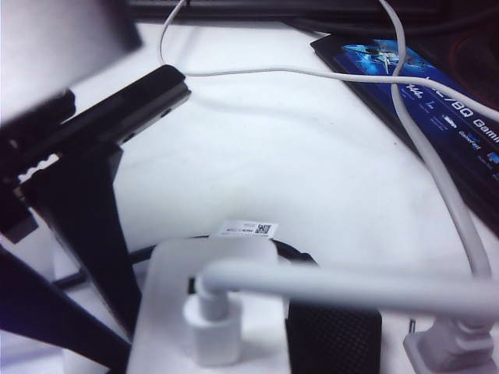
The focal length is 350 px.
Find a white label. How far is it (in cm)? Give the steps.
Position in the image: (231, 227)
Edges: (221, 228), (275, 230)
Apparent size = sqrt((275 - 221)^2 + (230 - 228)^2) = 54 px
Actual size ≈ 3.3 cm
Depth = focal length * actual size / apparent size = 350 * 3.3 / 54 = 21.4 cm
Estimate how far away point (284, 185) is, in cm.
23.1
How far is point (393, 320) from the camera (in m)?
0.157
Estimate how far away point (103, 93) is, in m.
0.308
